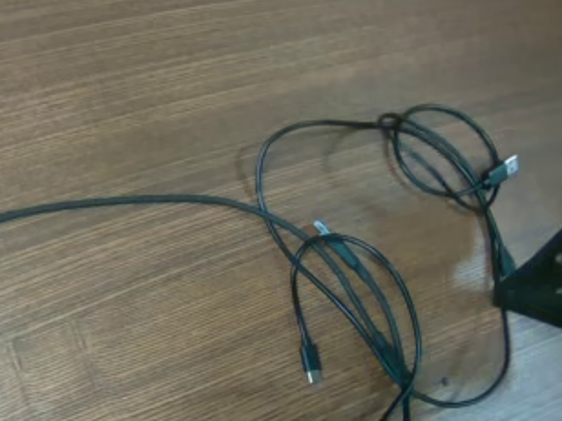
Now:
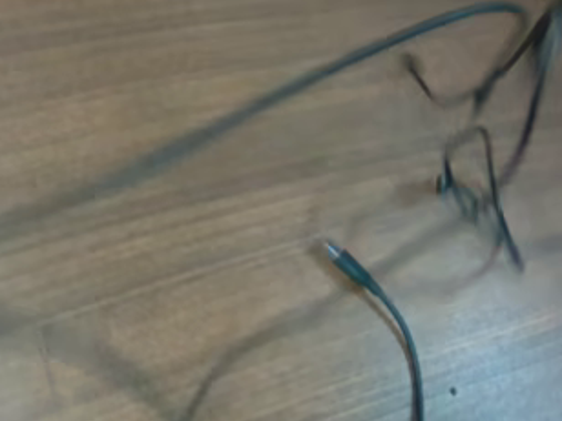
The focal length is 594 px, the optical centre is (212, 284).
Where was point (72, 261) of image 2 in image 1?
[41, 268]
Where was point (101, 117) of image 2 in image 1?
[64, 113]
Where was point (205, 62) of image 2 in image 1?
[172, 50]
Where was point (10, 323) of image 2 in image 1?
out of view
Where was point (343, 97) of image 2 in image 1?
[318, 80]
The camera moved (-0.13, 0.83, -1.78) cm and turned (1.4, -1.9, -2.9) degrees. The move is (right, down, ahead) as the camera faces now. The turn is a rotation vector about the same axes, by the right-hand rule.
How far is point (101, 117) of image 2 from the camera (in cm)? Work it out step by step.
Match in image 1: (64, 113)
Lens distortion: small
With the camera's turn undone = (64, 113) rotated by (-1.4, 1.9, 2.9) degrees = (94, 123)
Shift in x = 94 - 101 = -7 px, too small to triangulate
Depth ≈ 39.5 cm
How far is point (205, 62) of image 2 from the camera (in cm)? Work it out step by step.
Match in image 1: (172, 50)
Lens distortion: small
With the camera's turn undone = (172, 50) rotated by (-1.4, 1.9, 2.9) degrees = (203, 66)
Shift in y = 66 - 62 = 4 px, too small to triangulate
Depth ≈ 42.6 cm
